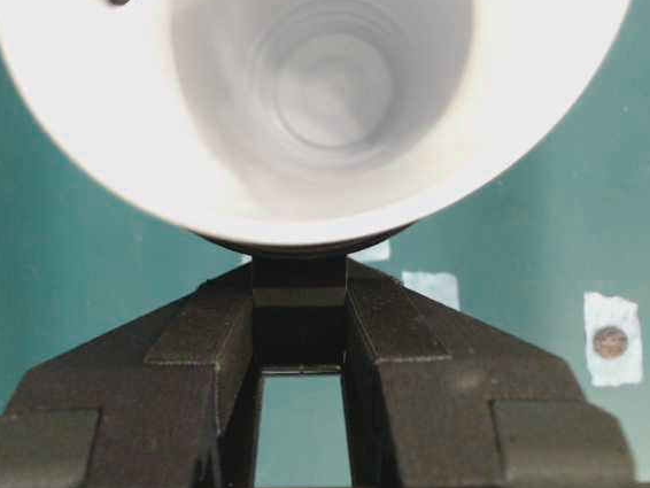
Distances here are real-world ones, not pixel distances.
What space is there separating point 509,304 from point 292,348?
13.1 cm

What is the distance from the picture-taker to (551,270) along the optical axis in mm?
242

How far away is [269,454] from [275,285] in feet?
0.48

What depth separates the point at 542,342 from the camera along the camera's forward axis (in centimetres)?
24.5

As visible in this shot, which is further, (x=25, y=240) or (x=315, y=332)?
(x=25, y=240)

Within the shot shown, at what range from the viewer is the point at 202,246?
248 mm

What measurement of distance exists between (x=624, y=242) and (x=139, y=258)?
0.531ft

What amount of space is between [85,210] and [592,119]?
0.561 ft

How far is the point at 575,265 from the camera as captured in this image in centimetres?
24.1

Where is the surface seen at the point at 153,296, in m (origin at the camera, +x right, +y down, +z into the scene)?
(-0.059, 0.018, 0.251)

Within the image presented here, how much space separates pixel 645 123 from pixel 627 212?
29 mm

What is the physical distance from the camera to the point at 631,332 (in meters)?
0.24

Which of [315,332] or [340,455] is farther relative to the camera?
[340,455]

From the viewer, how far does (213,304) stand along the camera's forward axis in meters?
0.11

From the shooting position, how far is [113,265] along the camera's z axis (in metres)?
0.25

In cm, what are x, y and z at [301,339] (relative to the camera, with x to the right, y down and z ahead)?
(-0.4, 1.7, 13.0)

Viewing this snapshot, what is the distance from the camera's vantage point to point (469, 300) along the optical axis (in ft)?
0.80

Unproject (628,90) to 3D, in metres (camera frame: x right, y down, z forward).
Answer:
(0.097, -0.049, 0.234)

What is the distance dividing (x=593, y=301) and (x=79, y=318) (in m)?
0.17

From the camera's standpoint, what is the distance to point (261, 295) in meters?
0.13
